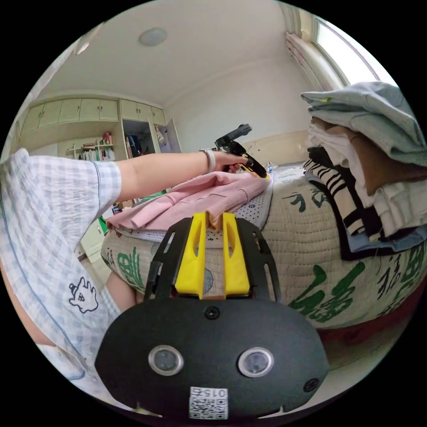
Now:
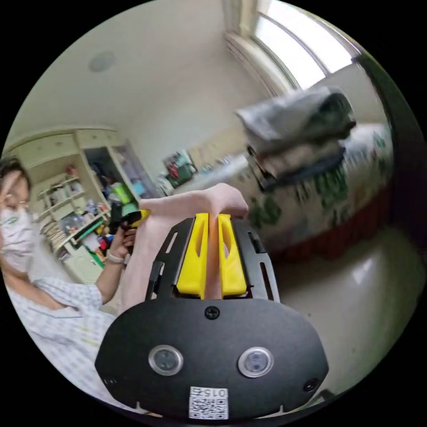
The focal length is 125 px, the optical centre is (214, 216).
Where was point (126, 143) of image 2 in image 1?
[170, 124]
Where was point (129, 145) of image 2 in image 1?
[172, 126]
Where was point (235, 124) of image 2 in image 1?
[287, 131]
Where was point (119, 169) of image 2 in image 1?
[156, 148]
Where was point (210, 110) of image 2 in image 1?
[263, 110]
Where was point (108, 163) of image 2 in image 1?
[146, 139]
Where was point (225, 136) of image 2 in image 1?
[273, 142]
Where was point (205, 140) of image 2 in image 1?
[250, 140]
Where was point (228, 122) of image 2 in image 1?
[280, 127]
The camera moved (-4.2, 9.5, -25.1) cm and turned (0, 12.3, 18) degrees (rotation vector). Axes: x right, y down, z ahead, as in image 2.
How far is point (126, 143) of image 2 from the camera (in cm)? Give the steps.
In image 1: (170, 124)
Lens distortion: too large to triangulate
Depth by eye ~ 251.3 cm
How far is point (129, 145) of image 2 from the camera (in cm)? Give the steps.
In image 1: (172, 126)
Lens distortion: too large to triangulate
Depth by eye ~ 253.1 cm
